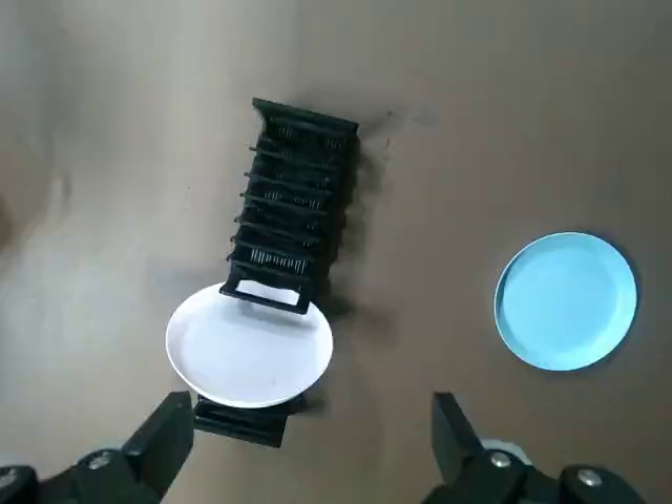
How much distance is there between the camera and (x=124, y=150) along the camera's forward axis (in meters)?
0.52

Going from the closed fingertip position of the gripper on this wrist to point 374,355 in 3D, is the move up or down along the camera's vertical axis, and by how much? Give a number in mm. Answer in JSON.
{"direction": "down", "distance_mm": 85}

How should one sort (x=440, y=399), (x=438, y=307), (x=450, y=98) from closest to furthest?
(x=440, y=399)
(x=450, y=98)
(x=438, y=307)

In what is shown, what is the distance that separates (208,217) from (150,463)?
17.86 inches

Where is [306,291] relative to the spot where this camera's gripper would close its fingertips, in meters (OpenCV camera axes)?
(-0.030, -0.009, 0.343)

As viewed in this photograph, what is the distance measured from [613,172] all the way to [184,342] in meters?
0.56

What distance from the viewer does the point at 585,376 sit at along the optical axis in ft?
1.82

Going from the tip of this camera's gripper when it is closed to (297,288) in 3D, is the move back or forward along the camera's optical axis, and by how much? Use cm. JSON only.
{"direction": "forward", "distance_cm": 34.5}

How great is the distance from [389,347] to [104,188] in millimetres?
434

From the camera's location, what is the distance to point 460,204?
20.75 inches

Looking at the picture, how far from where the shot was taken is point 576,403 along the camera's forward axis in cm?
56.1

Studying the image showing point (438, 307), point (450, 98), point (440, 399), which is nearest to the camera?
point (440, 399)

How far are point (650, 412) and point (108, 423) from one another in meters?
0.76

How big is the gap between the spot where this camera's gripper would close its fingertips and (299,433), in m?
0.47

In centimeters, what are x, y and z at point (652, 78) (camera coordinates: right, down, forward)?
(39.1, -21.8, 50.1)

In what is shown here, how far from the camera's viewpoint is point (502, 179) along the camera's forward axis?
0.52 m

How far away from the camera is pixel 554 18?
1.619 ft

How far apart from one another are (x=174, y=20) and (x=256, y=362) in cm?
43.0

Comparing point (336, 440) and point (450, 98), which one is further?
point (336, 440)

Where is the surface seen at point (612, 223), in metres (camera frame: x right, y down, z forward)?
(0.359, -0.040, 0.527)

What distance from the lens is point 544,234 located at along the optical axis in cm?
53.0

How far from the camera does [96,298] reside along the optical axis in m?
0.55

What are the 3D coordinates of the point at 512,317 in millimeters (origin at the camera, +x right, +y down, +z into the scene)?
(236, 86, 544)

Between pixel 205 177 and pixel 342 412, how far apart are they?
370mm

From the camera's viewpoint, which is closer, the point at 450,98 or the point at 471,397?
the point at 450,98

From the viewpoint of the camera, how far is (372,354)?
55.7 centimetres

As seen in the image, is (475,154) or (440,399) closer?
(440,399)
